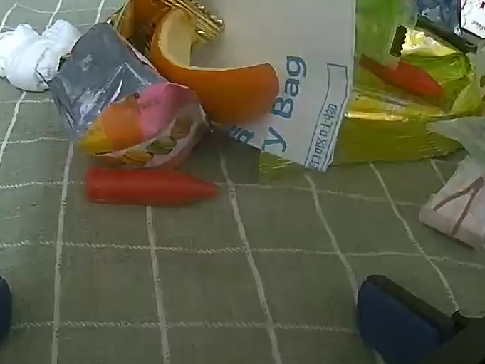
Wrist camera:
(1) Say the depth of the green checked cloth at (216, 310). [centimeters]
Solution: 15.0 cm
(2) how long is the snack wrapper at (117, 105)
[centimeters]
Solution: 5.4 cm
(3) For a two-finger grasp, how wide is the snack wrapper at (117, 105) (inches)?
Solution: 1.4 in
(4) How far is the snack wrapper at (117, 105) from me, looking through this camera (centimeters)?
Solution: 16.8 cm
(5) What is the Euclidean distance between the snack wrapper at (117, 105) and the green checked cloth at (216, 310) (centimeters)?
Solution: 7.1 cm
